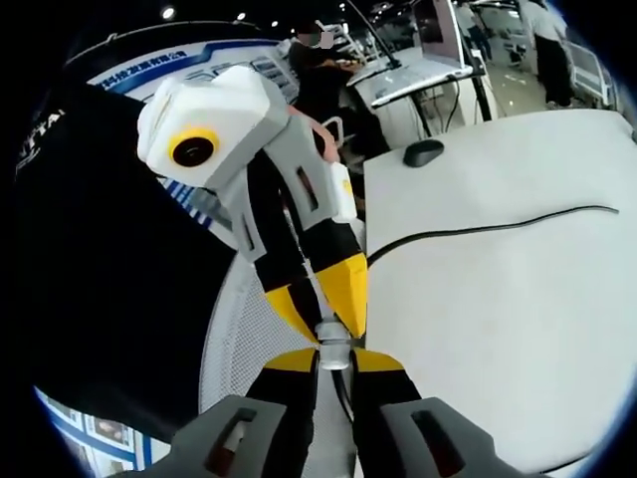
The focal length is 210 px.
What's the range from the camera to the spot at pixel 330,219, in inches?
4.1 in

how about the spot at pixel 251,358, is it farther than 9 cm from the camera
Yes

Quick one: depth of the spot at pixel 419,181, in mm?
363 mm

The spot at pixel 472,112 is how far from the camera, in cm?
122.9 cm

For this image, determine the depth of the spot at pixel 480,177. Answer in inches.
11.2 in

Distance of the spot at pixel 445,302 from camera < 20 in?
Yes

